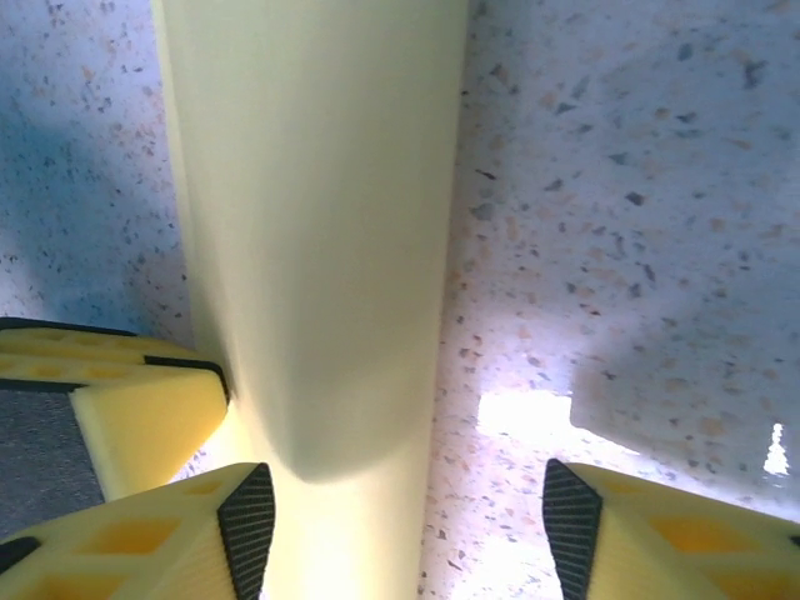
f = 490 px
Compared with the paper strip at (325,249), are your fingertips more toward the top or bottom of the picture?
bottom
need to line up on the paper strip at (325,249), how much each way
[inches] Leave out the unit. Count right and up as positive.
-0.6, 1.6
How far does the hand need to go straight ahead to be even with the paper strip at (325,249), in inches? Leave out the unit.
0.6
